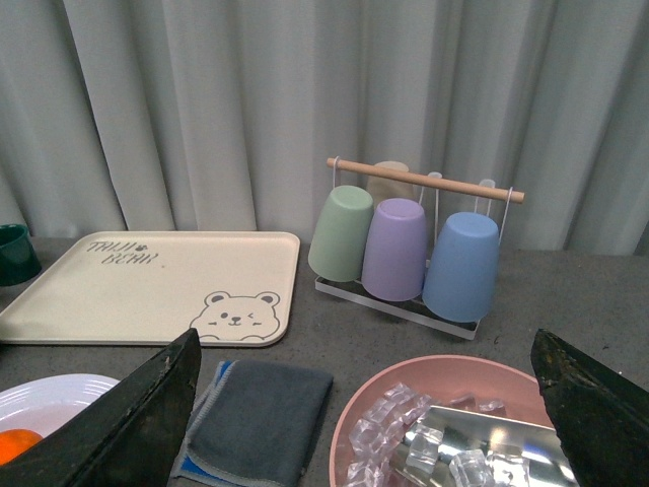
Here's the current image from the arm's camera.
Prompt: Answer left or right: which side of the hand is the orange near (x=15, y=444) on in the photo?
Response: left

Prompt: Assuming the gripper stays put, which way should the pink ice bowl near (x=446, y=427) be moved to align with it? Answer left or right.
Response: left

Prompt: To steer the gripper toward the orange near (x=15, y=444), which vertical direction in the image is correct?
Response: down

